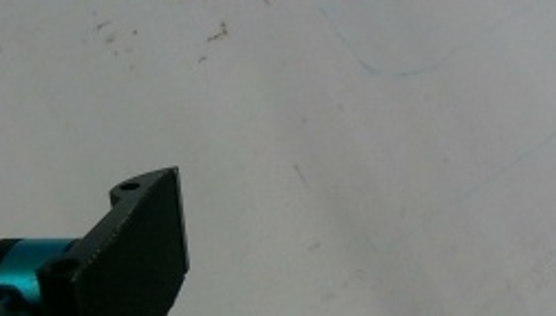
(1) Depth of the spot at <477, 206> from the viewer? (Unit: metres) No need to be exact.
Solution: Approximately 0.26 metres.
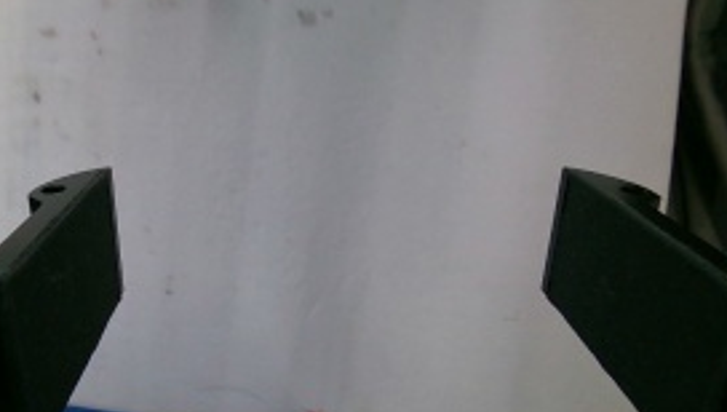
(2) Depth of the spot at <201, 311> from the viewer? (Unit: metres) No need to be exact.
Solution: Approximately 0.27 metres.
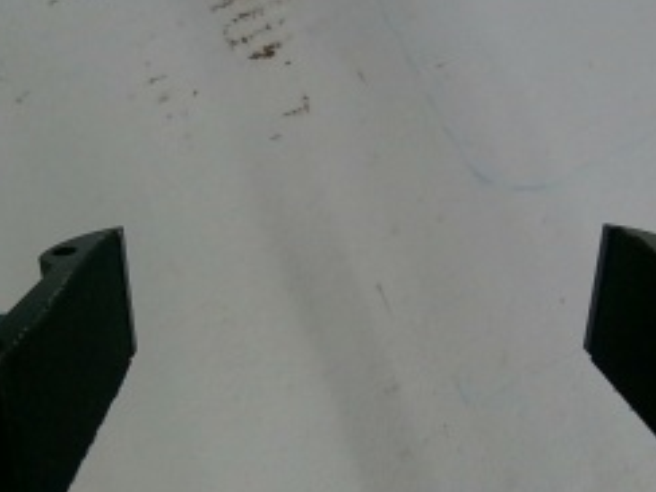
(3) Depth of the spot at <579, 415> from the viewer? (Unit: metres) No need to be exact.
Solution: Approximately 0.27 metres.
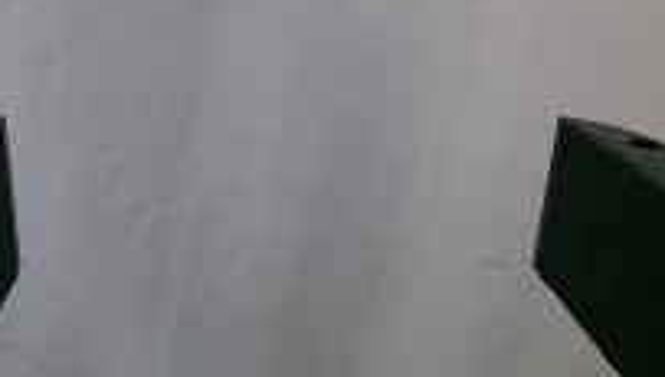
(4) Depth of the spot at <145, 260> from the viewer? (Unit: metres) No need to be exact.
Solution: Approximately 0.18 metres.
